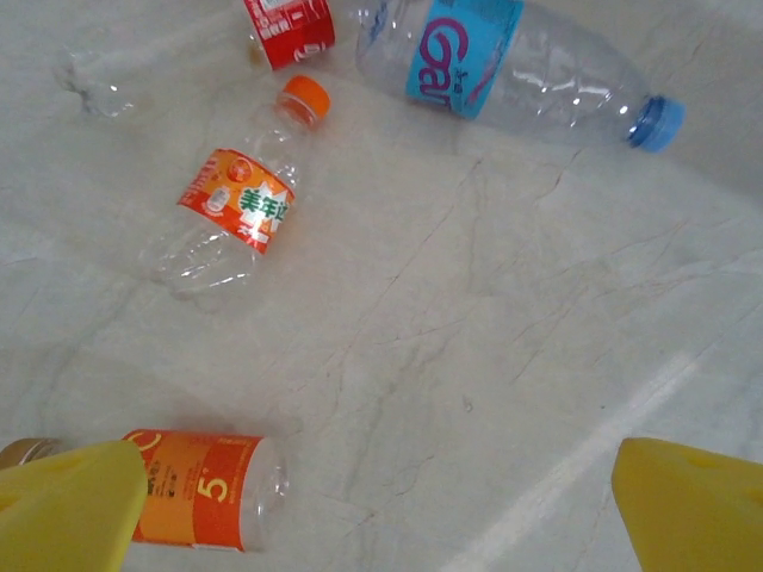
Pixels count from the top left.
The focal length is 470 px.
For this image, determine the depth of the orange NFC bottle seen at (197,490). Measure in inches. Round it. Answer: 9 in
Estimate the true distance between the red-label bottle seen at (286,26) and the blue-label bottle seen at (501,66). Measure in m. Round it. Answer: 0.13 m
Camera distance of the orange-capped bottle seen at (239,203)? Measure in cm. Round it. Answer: 26 cm
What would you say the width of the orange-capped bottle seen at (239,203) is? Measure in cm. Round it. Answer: 5 cm
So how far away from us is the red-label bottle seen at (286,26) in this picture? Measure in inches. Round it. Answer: 11 in
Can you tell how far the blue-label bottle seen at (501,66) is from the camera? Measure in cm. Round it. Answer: 25 cm
